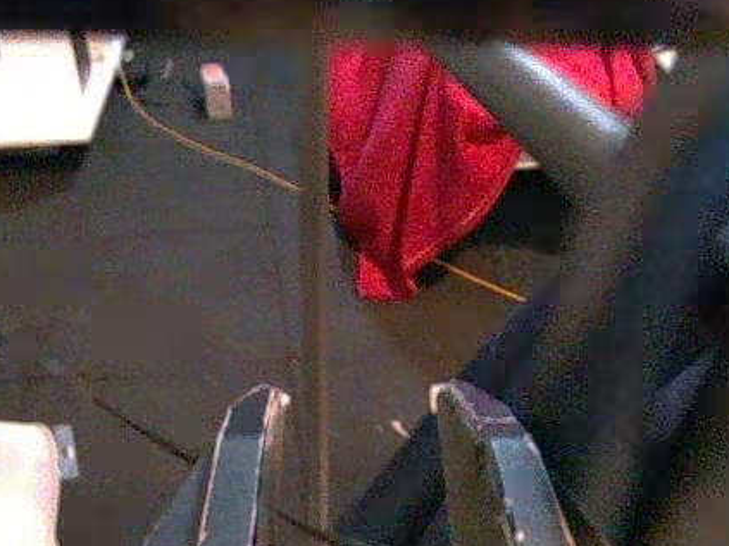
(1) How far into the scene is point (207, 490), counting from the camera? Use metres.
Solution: 0.081
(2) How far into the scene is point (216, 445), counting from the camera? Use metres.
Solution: 0.088
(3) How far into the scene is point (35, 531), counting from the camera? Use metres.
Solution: 0.616
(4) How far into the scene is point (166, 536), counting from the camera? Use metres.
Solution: 0.076
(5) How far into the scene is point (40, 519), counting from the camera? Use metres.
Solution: 0.631
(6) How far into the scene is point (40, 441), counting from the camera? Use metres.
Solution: 0.698
